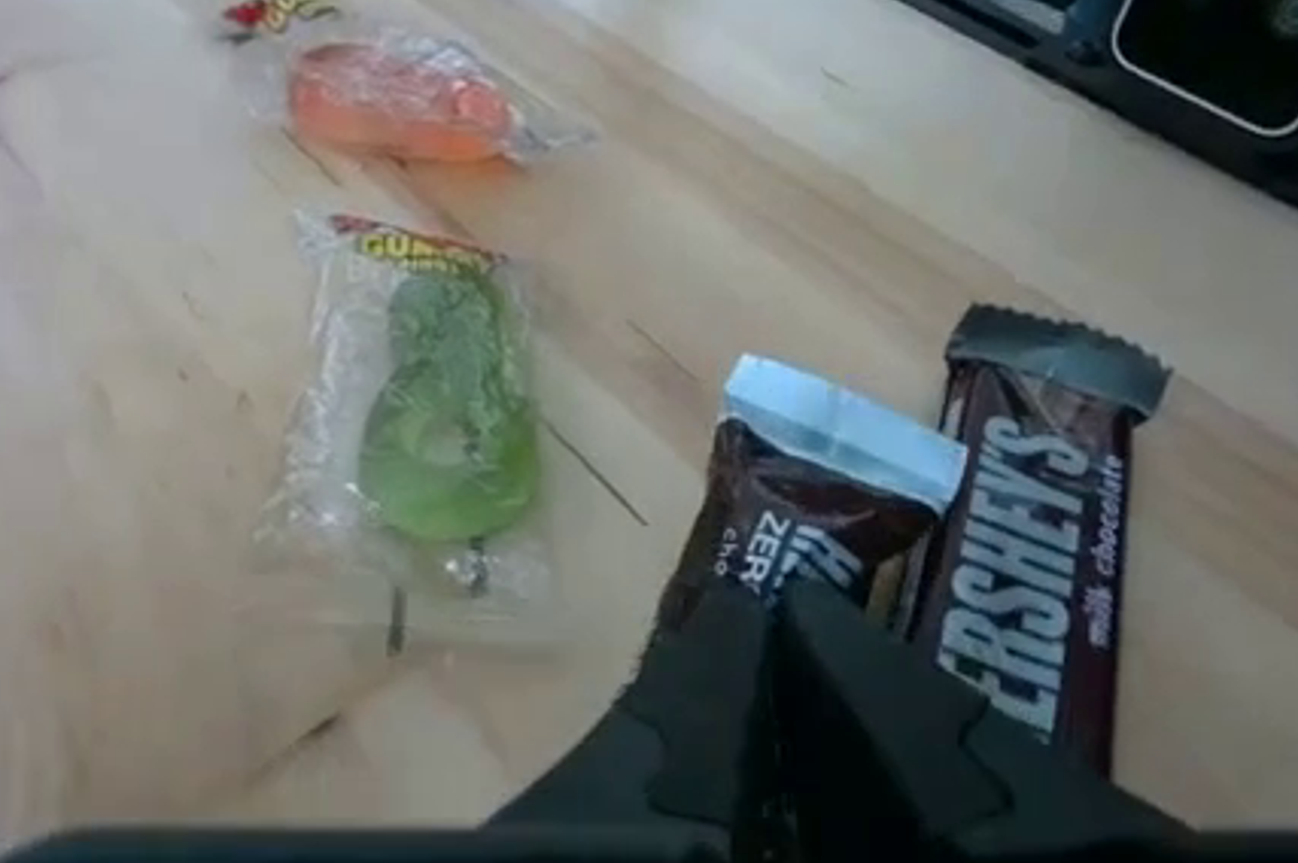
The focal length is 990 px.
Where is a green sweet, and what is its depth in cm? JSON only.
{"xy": [448, 457], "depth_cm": 13.3}
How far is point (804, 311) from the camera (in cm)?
16.2
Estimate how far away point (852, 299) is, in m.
0.17
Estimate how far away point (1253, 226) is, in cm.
19.0
